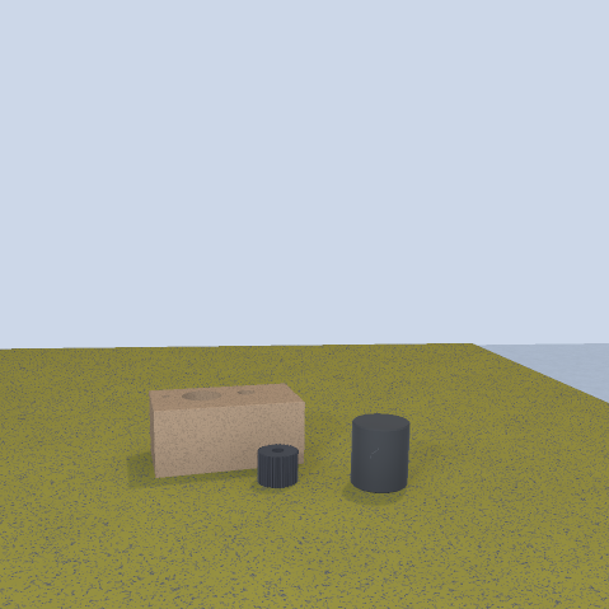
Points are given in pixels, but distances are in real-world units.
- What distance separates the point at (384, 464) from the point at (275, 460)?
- 3 in
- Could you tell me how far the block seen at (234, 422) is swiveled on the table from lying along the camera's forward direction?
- 74°
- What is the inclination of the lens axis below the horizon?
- 7°
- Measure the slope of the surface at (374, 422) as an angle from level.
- 1°
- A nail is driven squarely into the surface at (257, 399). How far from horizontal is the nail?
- 89°
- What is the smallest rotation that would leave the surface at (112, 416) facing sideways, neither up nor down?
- 90°
